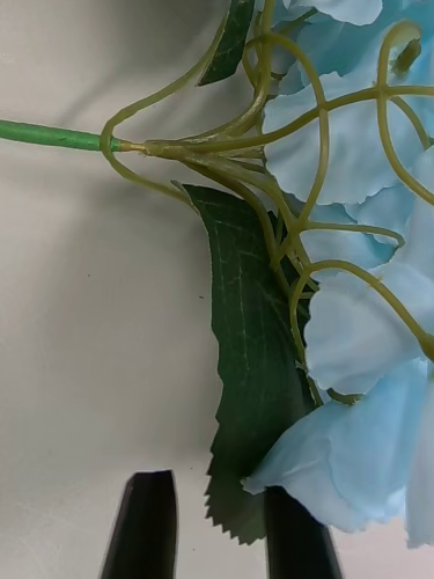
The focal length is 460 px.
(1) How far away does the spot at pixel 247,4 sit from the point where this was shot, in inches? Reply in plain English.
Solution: From the viewpoint of this photo, the spot at pixel 247,4 is 3.7 inches away.
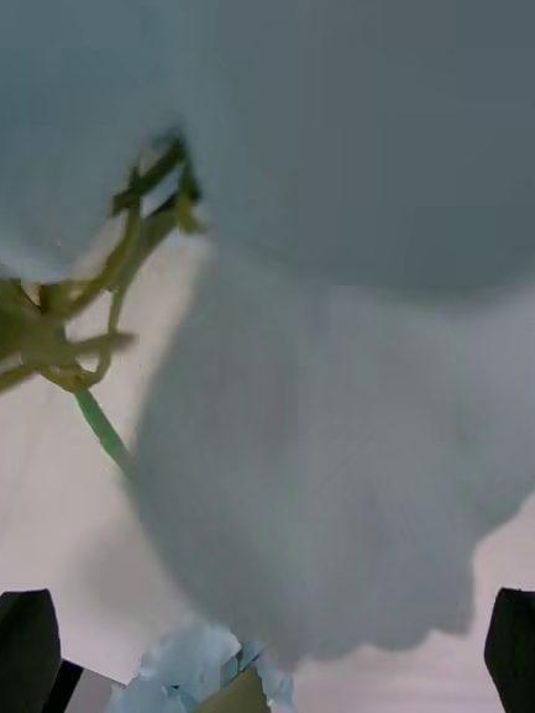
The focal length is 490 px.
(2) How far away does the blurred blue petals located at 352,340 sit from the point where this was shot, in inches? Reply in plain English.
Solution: From the viewpoint of this photo, the blurred blue petals located at 352,340 is 5.6 inches away.
